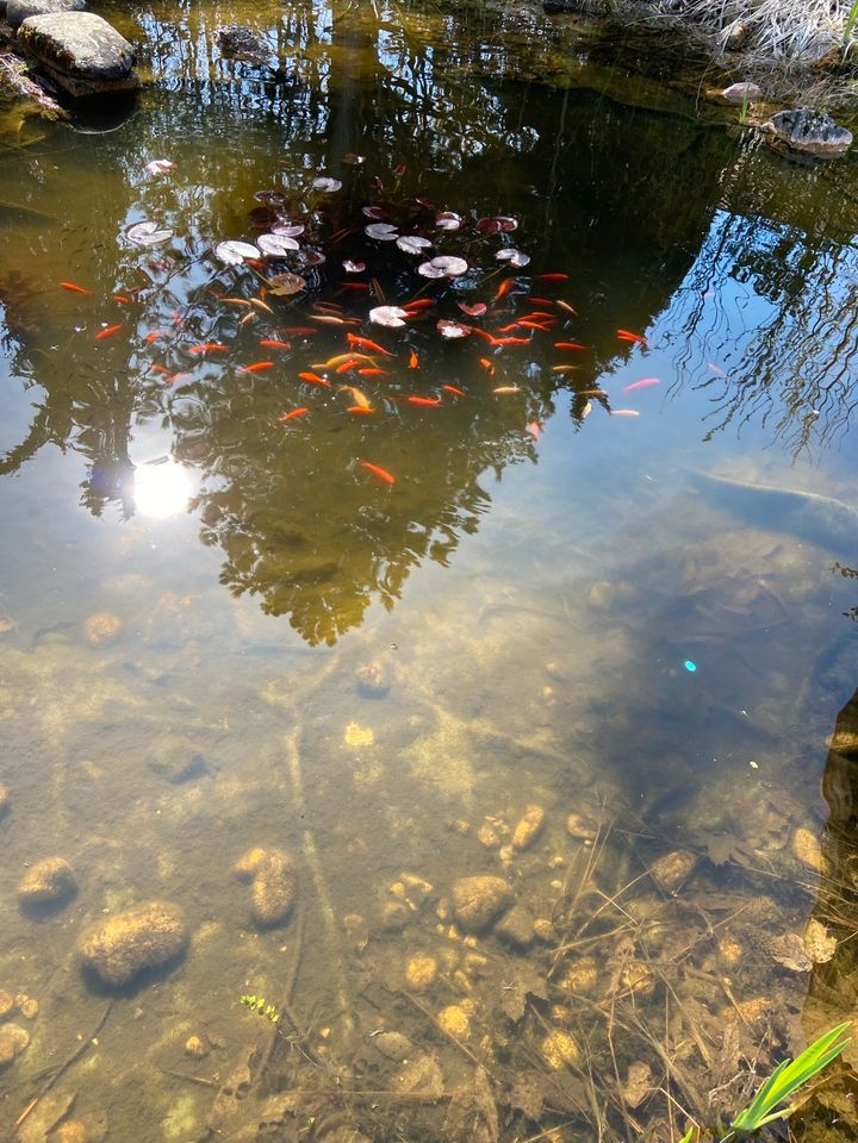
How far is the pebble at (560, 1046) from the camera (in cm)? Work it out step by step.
Opposite edges: (560, 1029), (560, 1070)
Actual size ≈ 11.7 cm
Size in pixels = 1070 − 1029 = 41 px
Focal length ≈ 760 px
Depth = focal length × actual size ÷ size in pixels = 760 × 11.7 ÷ 41 = 216.9 cm
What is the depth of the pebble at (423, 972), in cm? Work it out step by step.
Opposite edges: (421, 953), (421, 991)
Actual size ≈ 11.6 cm
Size in pixels = 991 − 953 = 38 px
Depth = focal length × actual size ÷ size in pixels = 760 × 11.6 ÷ 38 = 232.0 cm
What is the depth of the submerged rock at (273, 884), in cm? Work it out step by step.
Opposite edges: (273, 850), (273, 928)
Actual size ≈ 24.7 cm
Size in pixels = 928 − 850 = 78 px
Depth = focal length × actual size ÷ size in pixels = 760 × 24.7 ÷ 78 = 240.7 cm
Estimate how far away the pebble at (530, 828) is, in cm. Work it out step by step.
Opposite edges: (541, 807), (514, 850)
Actual size ≈ 17.9 cm
Size in pixels = √((541 − 514)² + (850 − 807)²) = 51 px
Depth = focal length × actual size ÷ size in pixels = 760 × 17.9 ÷ 51 = 266.7 cm
